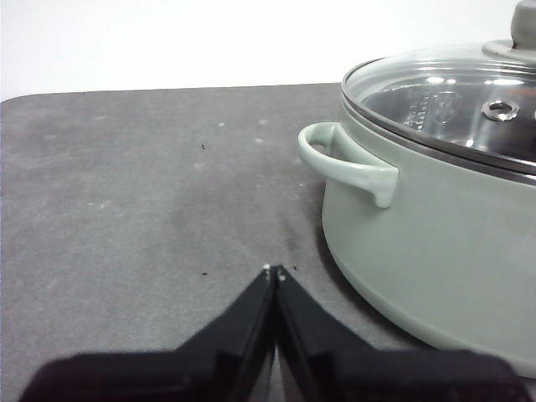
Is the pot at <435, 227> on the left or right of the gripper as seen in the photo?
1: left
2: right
2
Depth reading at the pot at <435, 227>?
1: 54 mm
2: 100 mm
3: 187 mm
3
